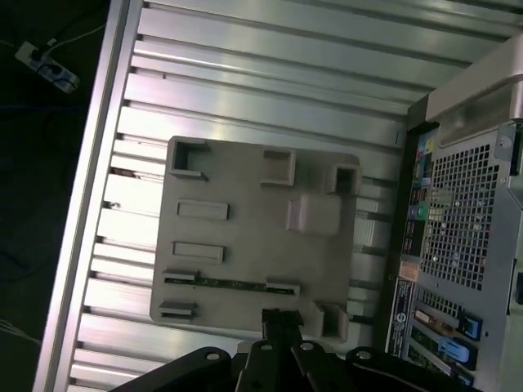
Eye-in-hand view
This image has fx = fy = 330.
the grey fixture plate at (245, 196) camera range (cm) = 35.9
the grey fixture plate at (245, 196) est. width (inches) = 8.5
